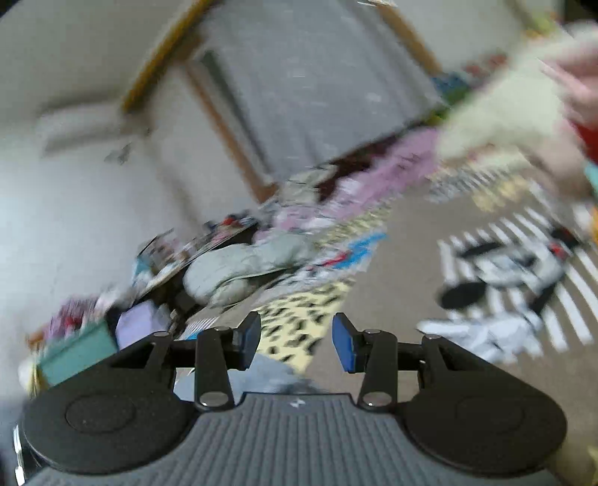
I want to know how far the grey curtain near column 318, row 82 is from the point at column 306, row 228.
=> 0.89 m.
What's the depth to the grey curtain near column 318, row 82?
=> 1.40 m.
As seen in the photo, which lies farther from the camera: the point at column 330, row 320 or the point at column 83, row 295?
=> The point at column 83, row 295.
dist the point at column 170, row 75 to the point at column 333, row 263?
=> 2.32 m.
